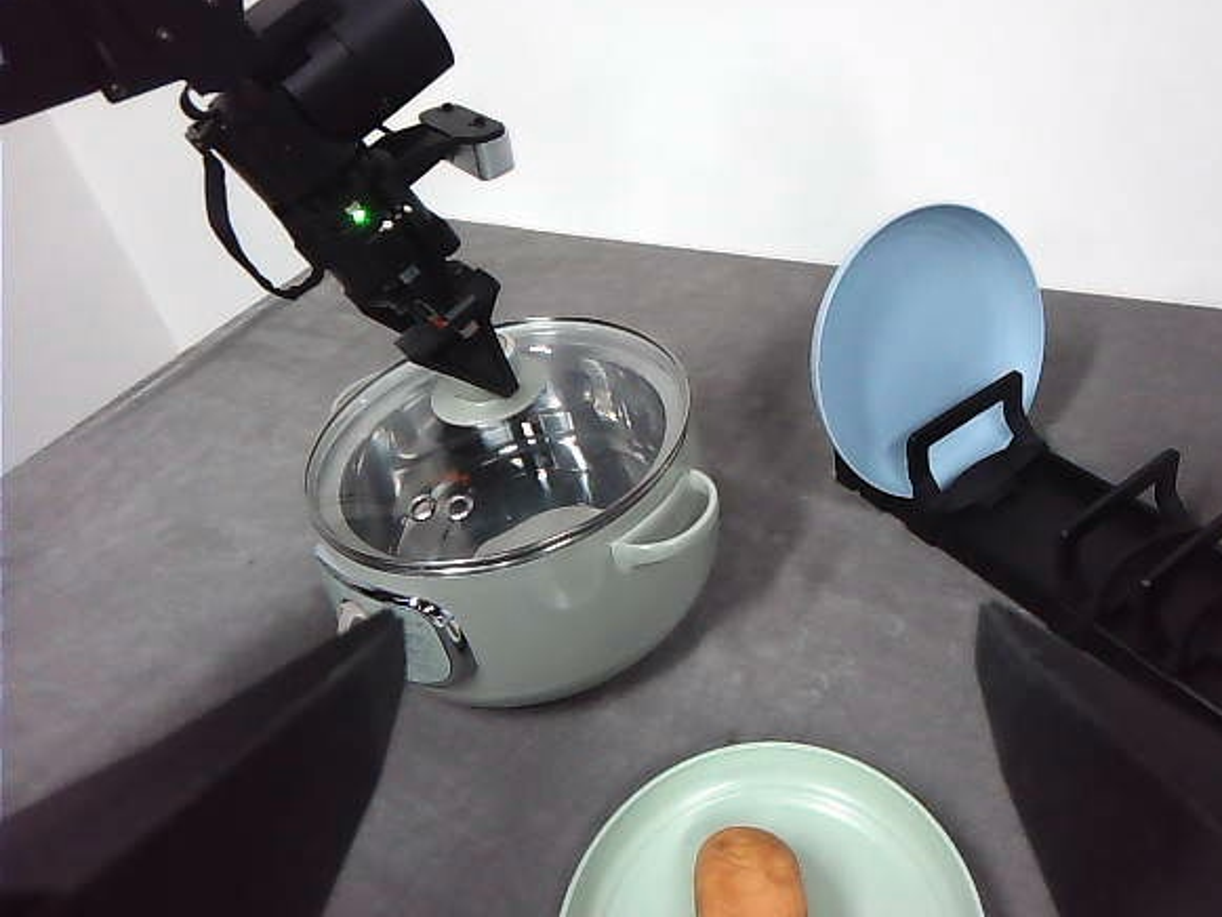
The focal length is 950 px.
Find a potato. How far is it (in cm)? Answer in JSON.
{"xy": [749, 880], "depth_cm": 43.3}
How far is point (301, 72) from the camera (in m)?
0.417
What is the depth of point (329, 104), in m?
0.426
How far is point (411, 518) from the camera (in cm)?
63.0
